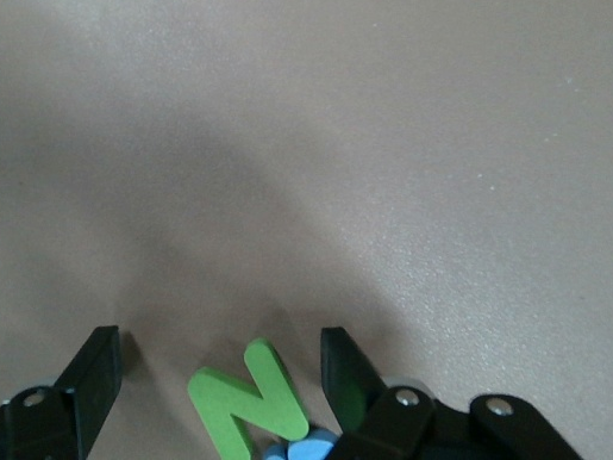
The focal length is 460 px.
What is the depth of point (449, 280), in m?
0.148
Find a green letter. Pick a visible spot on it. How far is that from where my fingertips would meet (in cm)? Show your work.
Where the fingertips would meet: pixel (221, 343), depth ~ 16.4 cm
Green letter: pixel (226, 401), depth ~ 14.5 cm
Ahead = object depth - fingertip depth = 14.5 - 16.4 = -1.9 cm
Right of the fingertips ~ 0.3 cm
Down from the fingertips ~ 1.1 cm
Straight-line distance = sqrt(ahead**2 + right**2 + down**2) = sqrt((-1.9)**2 + 0.3**2 + 1.1**2) = 2.2 cm
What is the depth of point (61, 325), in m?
0.157
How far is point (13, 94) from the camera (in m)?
0.166
